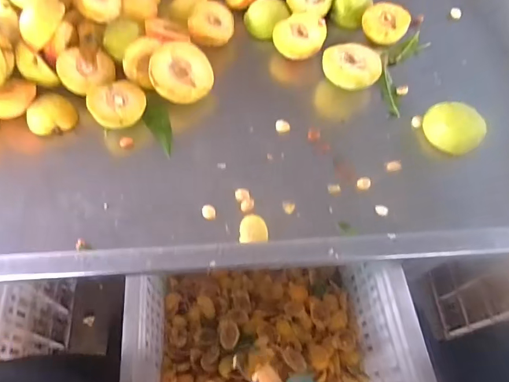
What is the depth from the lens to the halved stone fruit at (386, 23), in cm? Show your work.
Opposite edges: (361, 22), (411, 22)
True size parallel to the image plane ≈ 6.8 cm
Apparent size = 411 - 361 = 50 px
Focal length ≈ 400 px
Distance = focal length × true size / apparent size = 400 × 6.8 / 50 = 54.4 cm
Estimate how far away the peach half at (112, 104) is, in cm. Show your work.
Opposite edges: (85, 103), (147, 103)
True size parallel to the image plane ≈ 7.4 cm
Apparent size = 147 - 85 = 62 px
Distance = focal length × true size / apparent size = 400 × 7.4 / 62 = 47.7 cm
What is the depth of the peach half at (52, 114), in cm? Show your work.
Opposite edges: (25, 114), (78, 114)
True size parallel to the image plane ≈ 6.4 cm
Apparent size = 78 - 25 = 53 px
Distance = focal length × true size / apparent size = 400 × 6.4 / 53 = 48.3 cm
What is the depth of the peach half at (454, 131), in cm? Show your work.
Opposite edges: (421, 128), (487, 128)
True size parallel to the image plane ≈ 7.6 cm
Apparent size = 487 - 421 = 66 px
Distance = focal length × true size / apparent size = 400 × 7.6 / 66 = 46.1 cm
